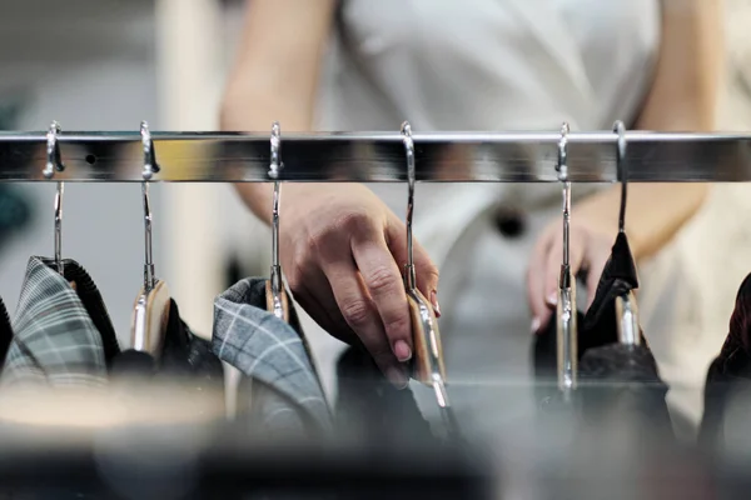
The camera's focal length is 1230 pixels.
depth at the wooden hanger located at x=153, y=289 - 78.3 cm
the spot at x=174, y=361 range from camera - 76.3 cm
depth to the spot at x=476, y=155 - 82.6 cm
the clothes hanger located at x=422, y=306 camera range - 79.1 cm
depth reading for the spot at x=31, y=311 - 75.5 cm
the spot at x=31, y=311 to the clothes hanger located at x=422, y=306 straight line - 24.3 cm
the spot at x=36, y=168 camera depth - 83.5 cm
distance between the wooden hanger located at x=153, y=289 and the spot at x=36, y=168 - 13.0 cm
